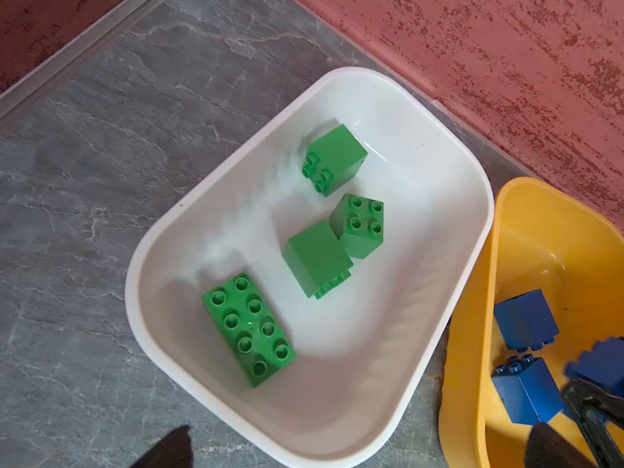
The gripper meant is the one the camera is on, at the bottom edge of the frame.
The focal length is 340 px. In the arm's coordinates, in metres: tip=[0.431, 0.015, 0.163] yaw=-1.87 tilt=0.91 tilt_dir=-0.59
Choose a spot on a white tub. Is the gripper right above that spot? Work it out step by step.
White tub: at (131, 286)
Spot straight below the gripper: (277, 421)
Error right in the image ≈ -0.083 m
Error up in the image ≈ 0.058 m
Image right, in the arm's axes = (cos(yaw), sin(yaw)) = (cos(-1.87), sin(-1.87)) = (-0.295, -0.956)
Image up, in the arm's axes = (-sin(yaw), cos(yaw)) = (0.956, -0.295)
Move = error right × image right + error up × image up = -0.083 × (-0.295, -0.956) + 0.058 × (0.956, -0.295) = (0.080, 0.062) m
Target = tip + move = (0.431, 0.015) + (0.080, 0.062) = (0.511, 0.077) m
Distance to move = √(0.080² + 0.062²) = 0.101 m
Lined up (within 0.02 m)? 0.101 ≥ 0.02, so no
